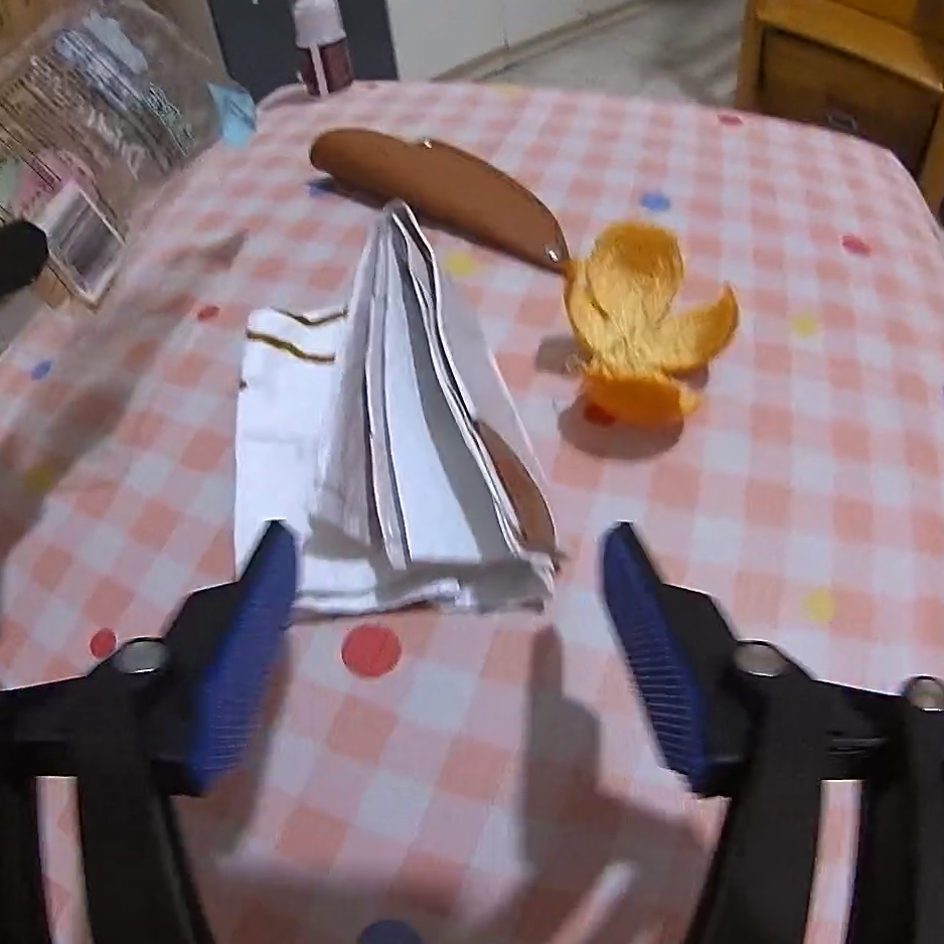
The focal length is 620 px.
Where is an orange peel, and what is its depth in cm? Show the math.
Pixel: (632, 336)
Opposite edges: (564, 285), (711, 359)
Size in pixels = √((711 − 564)² + (359 − 285)²) = 165 px
True size ≈ 5.5 cm
Distance = focal length × true size ÷ size in pixels = 620 × 5.5 ÷ 165 = 20.7 cm
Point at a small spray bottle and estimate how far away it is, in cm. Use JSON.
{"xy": [319, 27], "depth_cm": 35.3}
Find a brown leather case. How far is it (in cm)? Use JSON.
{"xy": [442, 181], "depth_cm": 26.9}
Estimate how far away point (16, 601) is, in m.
0.160
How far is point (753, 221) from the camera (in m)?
0.253
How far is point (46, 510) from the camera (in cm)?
18.4
